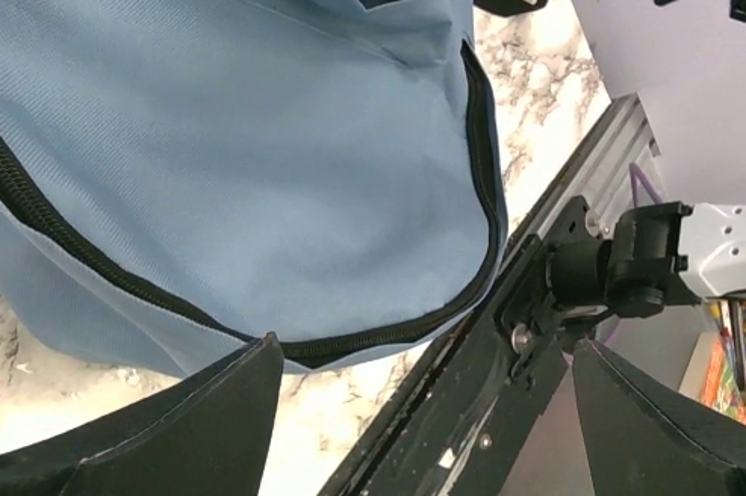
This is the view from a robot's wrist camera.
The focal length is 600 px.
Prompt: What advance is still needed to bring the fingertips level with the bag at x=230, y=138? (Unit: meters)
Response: 0.148 m

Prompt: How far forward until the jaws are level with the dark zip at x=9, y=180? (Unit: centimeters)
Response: 6.1 cm

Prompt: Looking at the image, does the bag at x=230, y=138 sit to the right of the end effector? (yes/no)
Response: no

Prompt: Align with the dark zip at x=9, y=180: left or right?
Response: left

